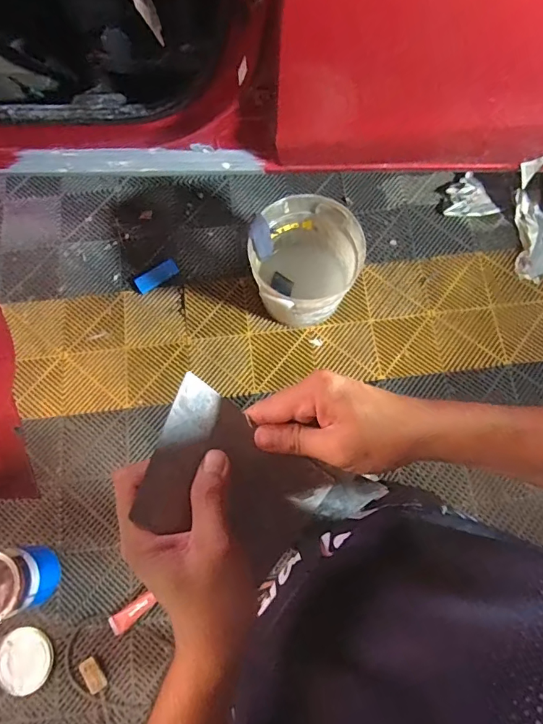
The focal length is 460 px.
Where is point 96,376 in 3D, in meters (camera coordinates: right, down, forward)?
(-0.536, 0.044, 1.410)

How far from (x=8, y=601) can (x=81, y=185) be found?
123.6 cm

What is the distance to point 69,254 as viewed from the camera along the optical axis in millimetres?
1474

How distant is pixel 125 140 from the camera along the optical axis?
1.246 meters

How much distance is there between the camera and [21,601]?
3.611ft

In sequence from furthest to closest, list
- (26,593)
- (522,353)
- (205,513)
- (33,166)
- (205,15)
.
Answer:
1. (522,353)
2. (33,166)
3. (26,593)
4. (205,15)
5. (205,513)

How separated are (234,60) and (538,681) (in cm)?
115.2

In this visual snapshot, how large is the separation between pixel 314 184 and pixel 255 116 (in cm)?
45.4

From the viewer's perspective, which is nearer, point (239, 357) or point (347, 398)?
point (347, 398)

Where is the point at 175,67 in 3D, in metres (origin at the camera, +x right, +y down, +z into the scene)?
(-0.224, -0.686, 1.075)

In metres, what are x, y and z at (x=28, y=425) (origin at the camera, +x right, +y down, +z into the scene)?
(-0.700, 0.183, 1.330)

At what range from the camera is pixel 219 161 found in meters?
1.230

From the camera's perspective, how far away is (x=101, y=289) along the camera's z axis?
1455 mm

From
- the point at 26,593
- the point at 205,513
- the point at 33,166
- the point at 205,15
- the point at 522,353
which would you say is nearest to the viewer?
the point at 205,513

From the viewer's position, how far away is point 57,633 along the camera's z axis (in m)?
1.203

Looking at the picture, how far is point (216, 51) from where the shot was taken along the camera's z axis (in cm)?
101.3

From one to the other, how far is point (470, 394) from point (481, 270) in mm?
395

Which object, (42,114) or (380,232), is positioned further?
(380,232)

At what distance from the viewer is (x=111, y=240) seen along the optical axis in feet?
4.892

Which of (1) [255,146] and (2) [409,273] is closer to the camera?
(1) [255,146]

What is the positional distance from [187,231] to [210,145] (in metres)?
0.351

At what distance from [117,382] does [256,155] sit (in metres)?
0.771

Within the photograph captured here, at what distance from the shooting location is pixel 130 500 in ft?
0.929
